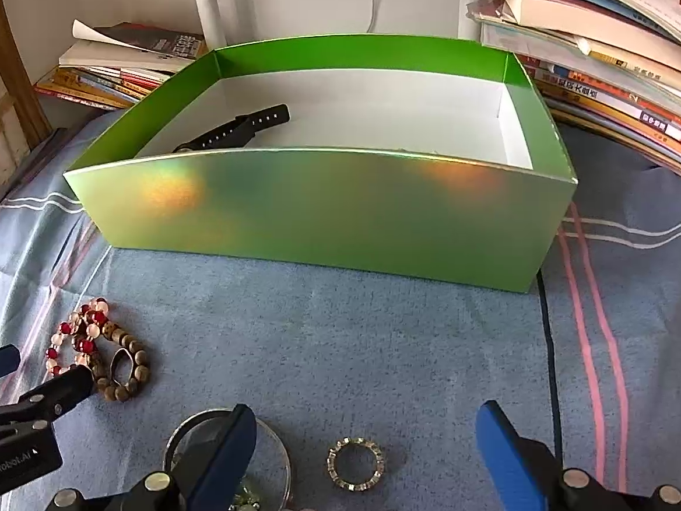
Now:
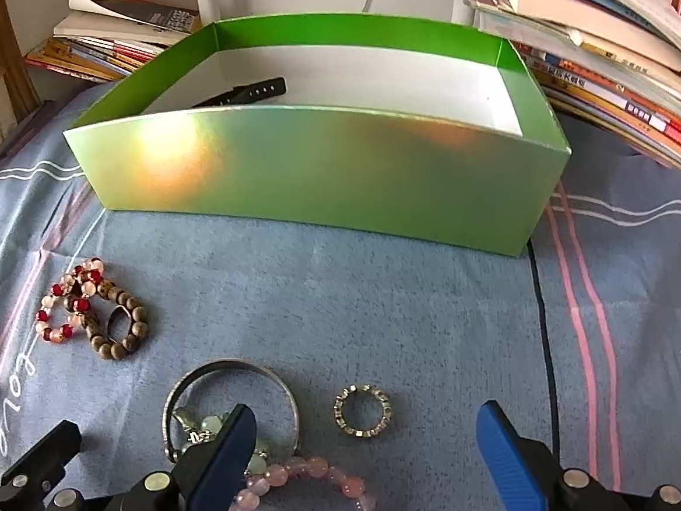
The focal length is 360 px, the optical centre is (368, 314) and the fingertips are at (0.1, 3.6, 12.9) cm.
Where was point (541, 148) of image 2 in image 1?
[546, 180]
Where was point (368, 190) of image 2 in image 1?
[366, 231]
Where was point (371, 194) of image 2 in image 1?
[369, 235]
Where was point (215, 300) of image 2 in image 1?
[213, 346]
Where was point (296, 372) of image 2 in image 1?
[291, 422]
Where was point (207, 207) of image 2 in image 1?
[208, 247]
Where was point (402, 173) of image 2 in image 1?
[399, 214]
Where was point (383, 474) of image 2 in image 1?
out of view
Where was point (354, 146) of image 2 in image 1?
[354, 187]
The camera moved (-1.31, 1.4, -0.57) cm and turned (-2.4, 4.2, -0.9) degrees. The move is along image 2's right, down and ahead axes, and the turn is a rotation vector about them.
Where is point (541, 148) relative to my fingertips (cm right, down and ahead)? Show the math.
In image 1: (546, 180)
Lens distortion: too large to triangulate
Depth by eye ~ 12.2 cm
Right of the camera ~ 7.0 cm
Down from the camera ~ -6.7 cm
Offset = (right, down, depth) - fingertips = (7.0, -6.7, 12.2) - (0.1, 3.6, 12.9) = (6.9, -10.3, -0.7) cm
Between the fingers? no
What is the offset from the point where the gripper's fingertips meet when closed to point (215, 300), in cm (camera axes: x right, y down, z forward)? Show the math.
In image 1: (213, 346)
Lens distortion: small
Corrected for the turn = (213, 346) rotated by (2.4, -4.2, 0.9) degrees = (181, 329)
Parallax in x = 181 - 215 = -34 px
Pixels from centre = 181 - 368 = -187 px
Depth = (focal length * move right - pixels from centre * move ahead) / parallax = (360 * (-1.31) - (-187) * (-0.57)) / (-34) = (-471.6 - 106.59) / (-34) = -578.19 / (-34) = 17.0 cm
Right of the camera ~ -7.7 cm
Down from the camera ~ -0.7 cm
Offset = (right, down, depth) - fingertips = (-7.7, -0.7, 17.0) - (0.1, 3.6, 12.9) = (-7.8, -4.3, 4.1) cm
Between the fingers? no
